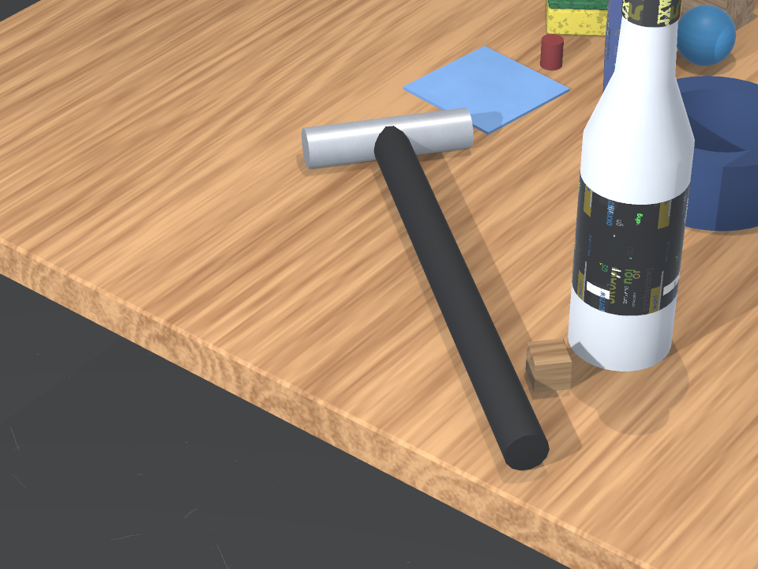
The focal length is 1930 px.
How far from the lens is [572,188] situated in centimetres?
125.1

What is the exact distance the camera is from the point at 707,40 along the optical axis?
1346mm

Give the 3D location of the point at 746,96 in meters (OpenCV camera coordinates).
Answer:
(0.238, -0.122, 1.252)

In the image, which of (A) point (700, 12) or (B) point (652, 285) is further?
(A) point (700, 12)

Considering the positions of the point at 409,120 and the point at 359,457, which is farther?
the point at 409,120

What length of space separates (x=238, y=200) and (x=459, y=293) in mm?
192

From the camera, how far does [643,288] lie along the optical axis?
42.00 inches

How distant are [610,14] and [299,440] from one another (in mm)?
965

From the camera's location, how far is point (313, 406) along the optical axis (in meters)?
1.086

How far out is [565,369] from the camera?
1.079m

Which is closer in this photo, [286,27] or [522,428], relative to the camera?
[522,428]

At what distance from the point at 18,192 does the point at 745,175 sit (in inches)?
18.17

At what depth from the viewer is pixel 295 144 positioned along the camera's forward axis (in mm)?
1293

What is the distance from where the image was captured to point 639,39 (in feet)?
3.253

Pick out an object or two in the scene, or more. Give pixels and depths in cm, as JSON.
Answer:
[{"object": "ball", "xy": [705, 35], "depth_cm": 134.6}, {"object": "hammer", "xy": [440, 258], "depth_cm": 114.7}]

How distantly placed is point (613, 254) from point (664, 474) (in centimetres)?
12.2

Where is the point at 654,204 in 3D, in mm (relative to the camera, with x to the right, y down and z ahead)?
(147, -43, 1033)

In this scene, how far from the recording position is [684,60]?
4.532ft
